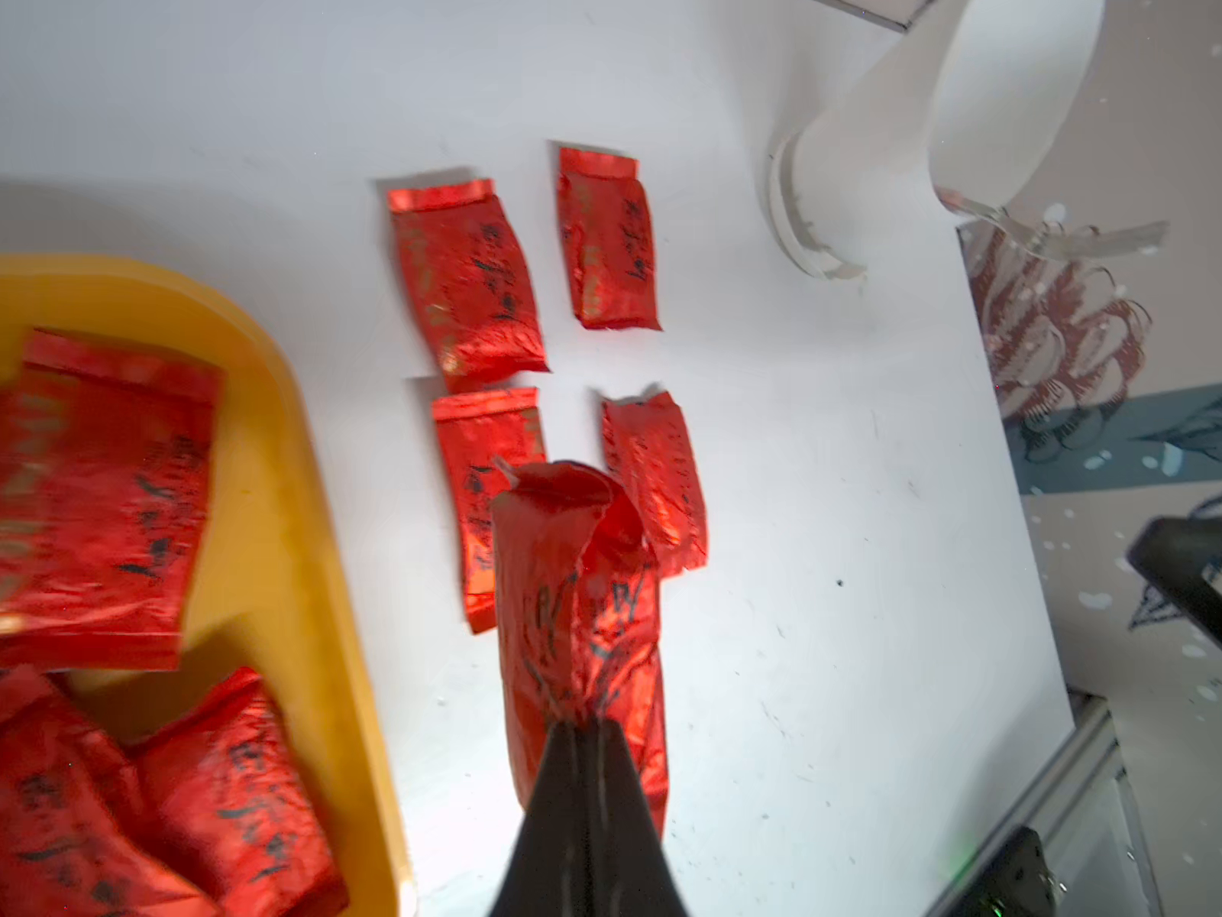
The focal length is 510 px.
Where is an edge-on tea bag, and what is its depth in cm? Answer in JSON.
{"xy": [466, 275], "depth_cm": 24.9}
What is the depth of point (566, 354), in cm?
29.6
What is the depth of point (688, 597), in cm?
31.6
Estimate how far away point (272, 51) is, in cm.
24.1
